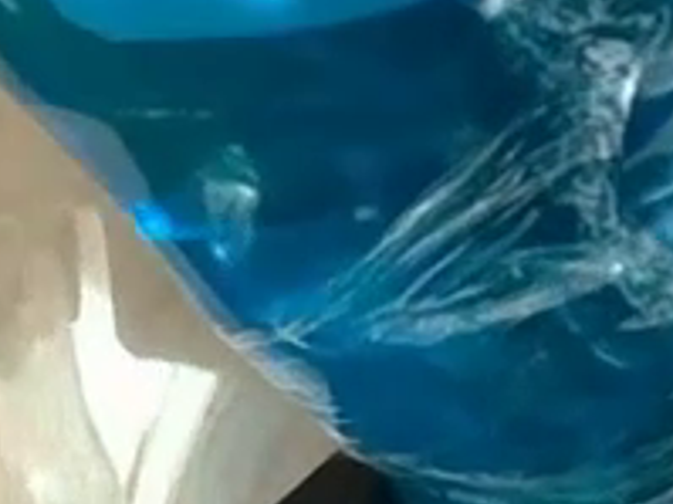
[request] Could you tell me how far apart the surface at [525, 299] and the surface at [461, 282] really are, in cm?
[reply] ~0.4 centimeters
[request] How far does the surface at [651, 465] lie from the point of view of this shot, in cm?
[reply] Roughly 8.0 centimeters from the viewpoint.
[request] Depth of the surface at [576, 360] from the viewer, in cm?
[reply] Its depth is about 7.4 centimeters.
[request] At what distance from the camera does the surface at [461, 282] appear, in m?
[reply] Maybe 0.071 meters.
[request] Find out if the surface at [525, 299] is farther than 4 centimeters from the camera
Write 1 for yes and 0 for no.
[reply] 1
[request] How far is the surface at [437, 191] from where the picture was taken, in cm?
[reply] The surface at [437, 191] sits about 6.8 centimeters away.
